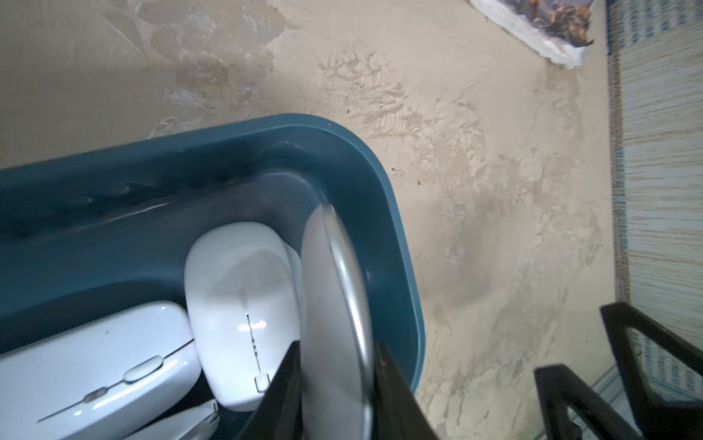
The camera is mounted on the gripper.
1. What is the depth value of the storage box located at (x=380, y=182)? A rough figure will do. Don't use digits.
twelve centimetres
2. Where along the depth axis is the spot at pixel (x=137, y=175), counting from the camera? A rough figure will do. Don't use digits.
ten centimetres
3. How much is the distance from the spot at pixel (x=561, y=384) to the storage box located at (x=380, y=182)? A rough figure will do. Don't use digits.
thirteen centimetres
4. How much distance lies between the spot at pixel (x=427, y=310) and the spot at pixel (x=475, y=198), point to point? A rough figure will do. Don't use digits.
eleven centimetres
